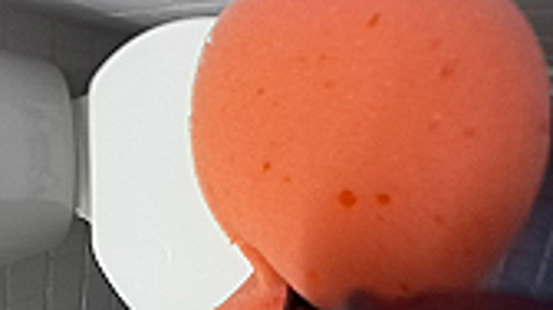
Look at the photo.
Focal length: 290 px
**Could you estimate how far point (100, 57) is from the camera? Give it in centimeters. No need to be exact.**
About 66 cm.

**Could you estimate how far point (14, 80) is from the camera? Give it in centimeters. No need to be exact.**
About 44 cm.

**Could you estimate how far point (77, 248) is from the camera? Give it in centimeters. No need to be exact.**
About 71 cm.

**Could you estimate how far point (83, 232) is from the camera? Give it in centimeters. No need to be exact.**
About 72 cm.

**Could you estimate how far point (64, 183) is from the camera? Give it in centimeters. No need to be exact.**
About 49 cm.

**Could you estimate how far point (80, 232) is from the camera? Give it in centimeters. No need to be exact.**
About 71 cm.

